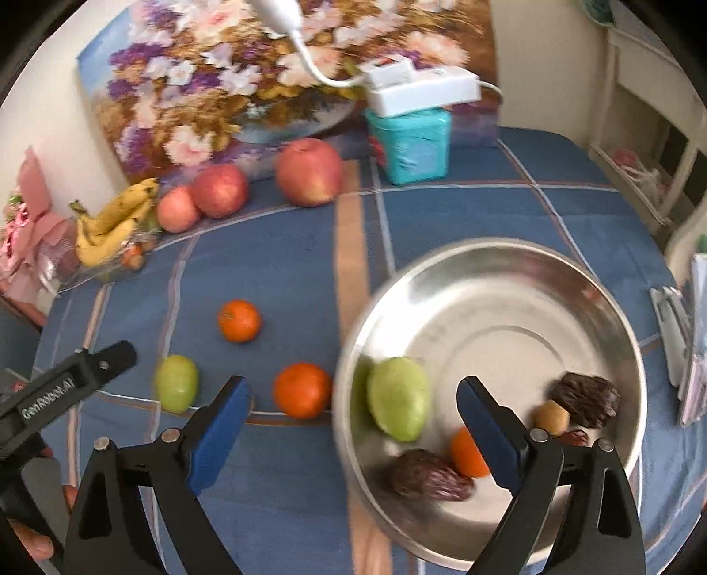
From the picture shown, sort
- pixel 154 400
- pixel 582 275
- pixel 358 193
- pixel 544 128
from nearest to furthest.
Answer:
pixel 582 275 → pixel 154 400 → pixel 358 193 → pixel 544 128

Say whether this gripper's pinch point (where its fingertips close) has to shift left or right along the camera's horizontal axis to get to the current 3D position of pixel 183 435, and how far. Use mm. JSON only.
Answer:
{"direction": "left", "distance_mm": 55}

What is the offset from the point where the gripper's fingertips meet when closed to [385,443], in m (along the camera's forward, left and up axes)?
(0.029, -0.020, -0.053)

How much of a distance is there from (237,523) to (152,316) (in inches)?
9.76

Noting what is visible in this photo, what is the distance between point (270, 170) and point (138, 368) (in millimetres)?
313

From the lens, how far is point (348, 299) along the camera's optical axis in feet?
0.71

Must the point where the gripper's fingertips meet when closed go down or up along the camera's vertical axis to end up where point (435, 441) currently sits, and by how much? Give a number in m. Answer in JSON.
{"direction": "down", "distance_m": 0.055}

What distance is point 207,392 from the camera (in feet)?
0.67

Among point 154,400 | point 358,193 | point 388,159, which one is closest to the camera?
point 154,400

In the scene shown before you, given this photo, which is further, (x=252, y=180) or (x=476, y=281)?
(x=252, y=180)

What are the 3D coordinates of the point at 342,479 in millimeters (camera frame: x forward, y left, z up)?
(156, 7, -118)

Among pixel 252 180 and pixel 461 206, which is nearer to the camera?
pixel 461 206

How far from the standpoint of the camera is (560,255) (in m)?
0.17

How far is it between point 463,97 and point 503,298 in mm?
208

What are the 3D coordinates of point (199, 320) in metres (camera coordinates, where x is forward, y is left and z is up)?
(0.244, 0.156, -0.016)

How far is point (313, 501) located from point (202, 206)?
348 mm

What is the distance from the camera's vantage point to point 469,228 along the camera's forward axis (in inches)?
9.19

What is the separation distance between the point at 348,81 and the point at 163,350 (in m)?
0.33

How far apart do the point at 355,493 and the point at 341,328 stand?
12.1 cm

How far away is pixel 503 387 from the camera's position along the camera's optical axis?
166 mm

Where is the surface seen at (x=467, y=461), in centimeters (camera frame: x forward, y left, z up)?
(12.6, -6.5, -8.9)

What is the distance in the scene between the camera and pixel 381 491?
131mm

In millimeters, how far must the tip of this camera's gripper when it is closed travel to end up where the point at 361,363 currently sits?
40

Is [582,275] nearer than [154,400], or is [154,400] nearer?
[582,275]

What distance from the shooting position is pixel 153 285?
288 mm

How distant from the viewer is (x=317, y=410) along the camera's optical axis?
0.541 feet

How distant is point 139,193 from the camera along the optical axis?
0.866ft
